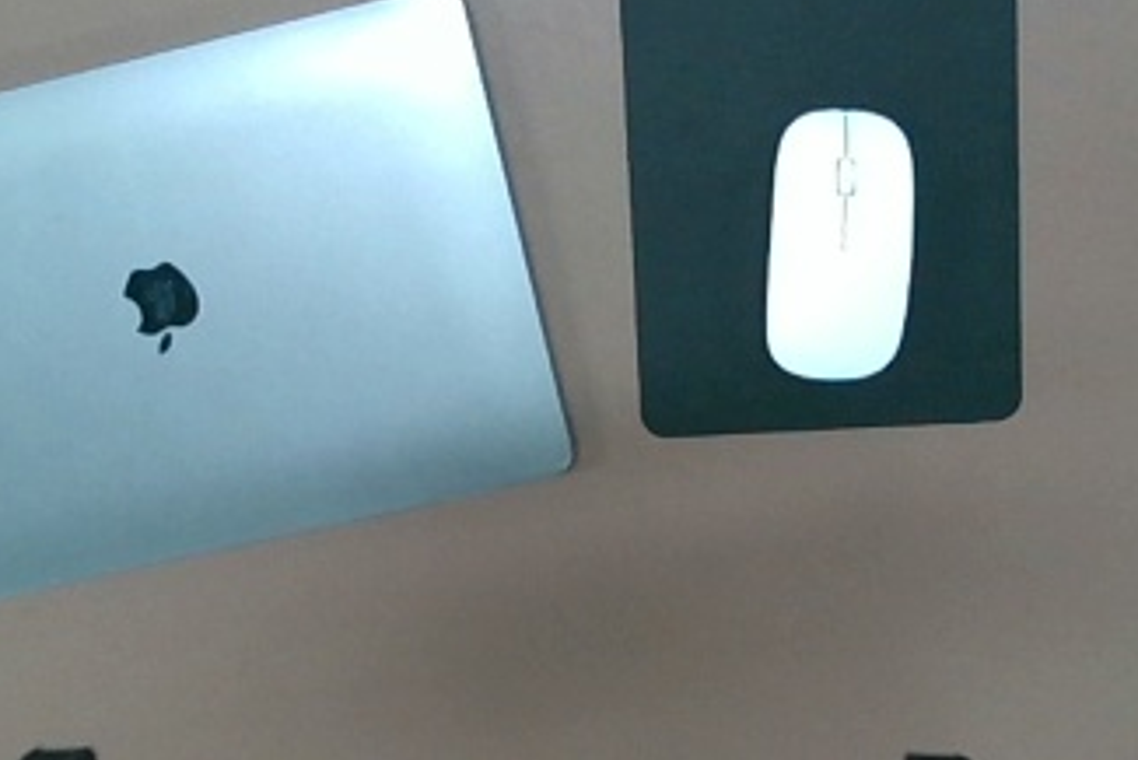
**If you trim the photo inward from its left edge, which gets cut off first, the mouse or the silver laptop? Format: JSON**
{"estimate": "the silver laptop"}

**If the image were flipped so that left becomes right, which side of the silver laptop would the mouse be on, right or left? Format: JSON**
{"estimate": "left"}

